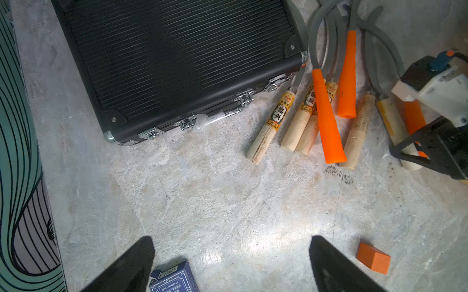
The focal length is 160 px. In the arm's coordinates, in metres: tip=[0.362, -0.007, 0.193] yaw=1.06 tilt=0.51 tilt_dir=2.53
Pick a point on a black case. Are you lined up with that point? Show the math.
Black case: at (171, 60)
Where the gripper would land: (225, 184)
Offset right in the picture ≈ -0.072 m
Offset up in the picture ≈ 0.164 m
Picture right, in the arm's axes = (cos(yaw), sin(yaw)) = (cos(1.06), sin(1.06)) = (0.489, 0.872)
Picture up, in the arm's axes = (-sin(yaw), cos(yaw)) = (-0.872, 0.489)
Move = offset right × picture right + offset up × picture up = -0.072 × (0.489, 0.872) + 0.164 × (-0.872, 0.489) = (-0.178, 0.017) m
New position = tip + move = (0.362, -0.007) + (-0.178, 0.017) = (0.184, 0.010) m
Length of the move = √((-0.178)² + 0.017²) = 0.179 m
Lined up (within 0.02 m)? 0.179 ≥ 0.02, so no
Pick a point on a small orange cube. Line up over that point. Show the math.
Small orange cube: at (376, 260)
Where the gripper would land: (225, 184)
Offset right in the picture ≈ 0.245 m
Offset up in the picture ≈ -0.114 m
Picture right, in the arm's axes = (cos(yaw), sin(yaw)) = (cos(1.06), sin(1.06)) = (0.489, 0.872)
Picture up, in the arm's axes = (-sin(yaw), cos(yaw)) = (-0.872, 0.489)
Move = offset right × picture right + offset up × picture up = 0.245 × (0.489, 0.872) + (-0.114) × (-0.872, 0.489) = (0.219, 0.158) m
New position = tip + move = (0.362, -0.007) + (0.219, 0.158) = (0.581, 0.151) m
Length of the move = √(0.219² + 0.158²) = 0.270 m
Lined up before moving (within 0.02 m)? 0.270 ≥ 0.02, so no
